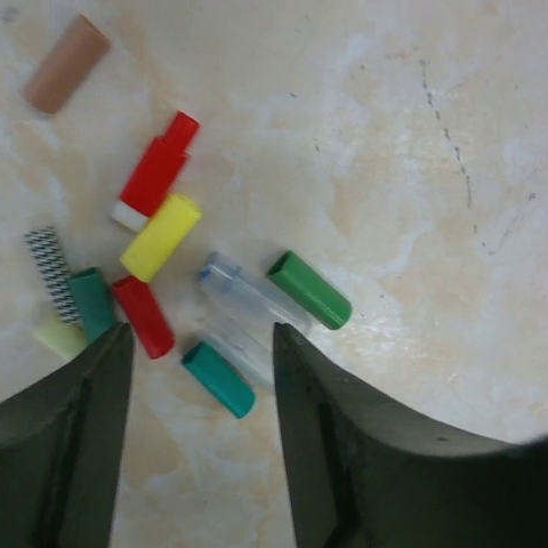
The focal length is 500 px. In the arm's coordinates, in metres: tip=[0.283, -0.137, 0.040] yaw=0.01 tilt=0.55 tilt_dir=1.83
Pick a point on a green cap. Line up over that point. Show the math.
Green cap: pixel (292, 274)
Going straight down, the gripper lands at: (215, 299)
Offset right in the image ≈ 0.026 m
Offset up in the image ≈ 0.013 m
Image right, in the arm's axes = (cos(yaw), sin(yaw)) = (cos(0.01), sin(0.01)) = (1.000, 0.010)
Image up, in the arm's axes = (-sin(yaw), cos(yaw)) = (-0.010, 1.000)
Move = offset right × image right + offset up × image up = 0.026 × (1.000, 0.010) + 0.013 × (-0.010, 1.000) = (0.026, 0.013) m
Target = tip + move = (0.283, -0.137) + (0.026, 0.013) = (0.309, -0.124) m
Length of the move = √(0.026² + 0.013²) = 0.029 m
Lined up already (within 0.02 m)? 0.029 ≥ 0.02, so no
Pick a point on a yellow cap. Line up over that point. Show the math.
Yellow cap: pixel (148, 251)
Going straight down, the gripper lands at: (215, 299)
Offset right in the image ≈ -0.022 m
Offset up in the image ≈ 0.020 m
Image right, in the arm's axes = (cos(yaw), sin(yaw)) = (cos(0.01), sin(0.01)) = (1.000, 0.010)
Image up, in the arm's axes = (-sin(yaw), cos(yaw)) = (-0.010, 1.000)
Move = offset right × image right + offset up × image up = -0.022 × (1.000, 0.010) + 0.020 × (-0.010, 1.000) = (-0.022, 0.020) m
Target = tip + move = (0.283, -0.137) + (-0.022, 0.020) = (0.261, -0.117) m
Length of the move = √((-0.022)² + 0.020²) = 0.030 m
Lined up already (within 0.02 m)? 0.030 ≥ 0.02, so no
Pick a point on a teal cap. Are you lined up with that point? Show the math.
Teal cap: pixel (202, 360)
Going straight down, the gripper lands at: (215, 299)
Offset right in the image ≈ -0.004 m
Offset up in the image ≈ -0.021 m
Image right, in the arm's axes = (cos(yaw), sin(yaw)) = (cos(0.01), sin(0.01)) = (1.000, 0.010)
Image up, in the arm's axes = (-sin(yaw), cos(yaw)) = (-0.010, 1.000)
Move = offset right × image right + offset up × image up = -0.004 × (1.000, 0.010) + (-0.021) × (-0.010, 1.000) = (-0.004, -0.021) m
Target = tip + move = (0.283, -0.137) + (-0.004, -0.021) = (0.279, -0.158) m
Length of the move = √((-0.004)² + (-0.021)²) = 0.021 m
Lined up (within 0.02 m)? 0.021 ≥ 0.02, so no
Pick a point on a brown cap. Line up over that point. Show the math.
Brown cap: pixel (81, 48)
Going straight down, the gripper lands at: (215, 299)
Offset right in the image ≈ -0.040 m
Offset up in the image ≈ 0.083 m
Image right, in the arm's axes = (cos(yaw), sin(yaw)) = (cos(0.01), sin(0.01)) = (1.000, 0.010)
Image up, in the arm's axes = (-sin(yaw), cos(yaw)) = (-0.010, 1.000)
Move = offset right × image right + offset up × image up = -0.040 × (1.000, 0.010) + 0.083 × (-0.010, 1.000) = (-0.041, 0.083) m
Target = tip + move = (0.283, -0.137) + (-0.041, 0.083) = (0.242, -0.054) m
Length of the move = √((-0.041)² + 0.083²) = 0.093 m
Lined up already (within 0.02 m)? 0.093 ≥ 0.02, so no
